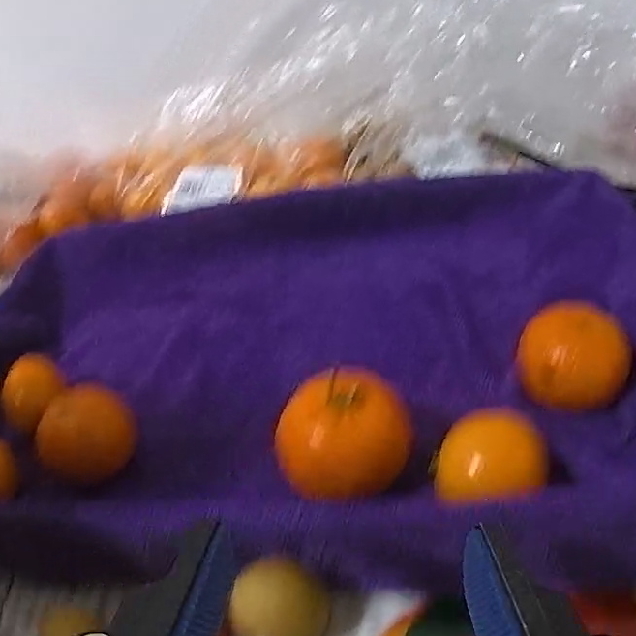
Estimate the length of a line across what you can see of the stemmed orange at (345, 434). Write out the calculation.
True size ≈ 4.4 cm
Endpoints: (274, 434), (413, 434)
Size in pixels = 413 - 274 = 139 px
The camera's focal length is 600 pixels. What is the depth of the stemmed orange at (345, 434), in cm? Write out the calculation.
Depth = focal length × true size / size in pixels = 600 × 4.4 / 139 = 19.0 cm
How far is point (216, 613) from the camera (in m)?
0.096
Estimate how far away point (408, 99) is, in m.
0.352
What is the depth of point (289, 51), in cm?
37.5
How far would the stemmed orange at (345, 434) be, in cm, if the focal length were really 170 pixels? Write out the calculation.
Depth = focal length × true size / size in pixels = 170 × 4.4 / 139 = 5.4 cm
